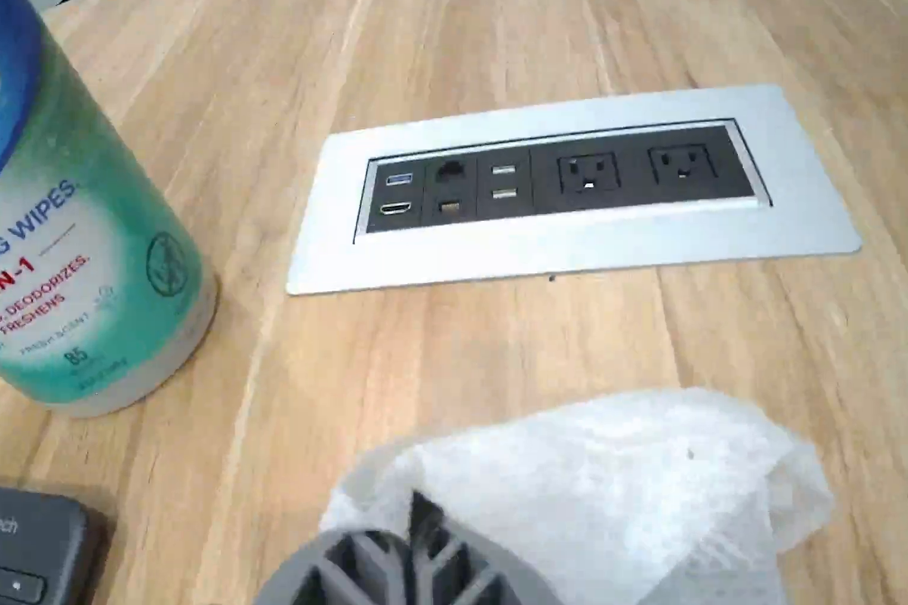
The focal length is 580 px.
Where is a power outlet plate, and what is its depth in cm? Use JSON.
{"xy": [643, 177], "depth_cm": 25.9}
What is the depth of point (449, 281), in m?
0.252
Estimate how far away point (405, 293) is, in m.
0.253
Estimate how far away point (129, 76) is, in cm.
46.5
